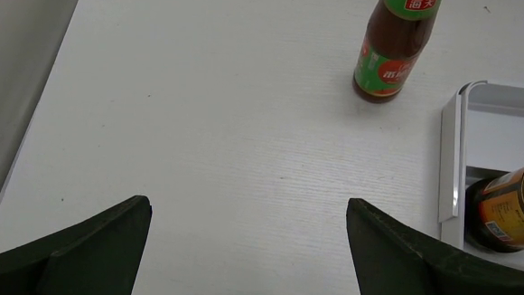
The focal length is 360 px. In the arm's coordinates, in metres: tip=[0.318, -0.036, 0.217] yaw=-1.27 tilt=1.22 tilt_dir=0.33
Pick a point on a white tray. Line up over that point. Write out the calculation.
White tray: pixel (497, 125)
Spot straight below the gripper: (267, 253)
Gap right in the image ~ 0.233 m
Gap up in the image ~ 0.123 m
Image right, in the arm's axes = (cos(yaw), sin(yaw)) = (cos(-1.27), sin(-1.27)) = (0.296, -0.955)
Image up, in the arm's axes = (-sin(yaw), cos(yaw)) = (0.955, 0.296)
Move = gap right * image right + gap up * image up = 0.233 * (0.296, -0.955) + 0.123 * (0.955, 0.296) = (0.186, -0.186) m
Target = tip + move = (0.318, -0.036) + (0.186, -0.186) = (0.504, -0.222) m
Distance to move = sqrt(0.186**2 + (-0.186)**2) = 0.263 m
Lined up to begin with (within 0.02 m)? 0.263 >= 0.02, so no
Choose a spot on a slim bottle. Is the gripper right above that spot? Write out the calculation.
Slim bottle: pixel (401, 23)
Spot straight below the gripper: (267, 253)
Gap right in the image ~ 0.110 m
Gap up in the image ~ 0.161 m
Image right, in the arm's axes = (cos(yaw), sin(yaw)) = (cos(-1.27), sin(-1.27)) = (0.296, -0.955)
Image up, in the arm's axes = (-sin(yaw), cos(yaw)) = (0.955, 0.296)
Move = gap right * image right + gap up * image up = 0.110 * (0.296, -0.955) + 0.161 * (0.955, 0.296) = (0.186, -0.057) m
Target = tip + move = (0.318, -0.036) + (0.186, -0.057) = (0.504, -0.093) m
Distance to move = sqrt(0.186**2 + (-0.057)**2) = 0.195 m
Lined up (within 0.02 m)? 0.195 >= 0.02, so no
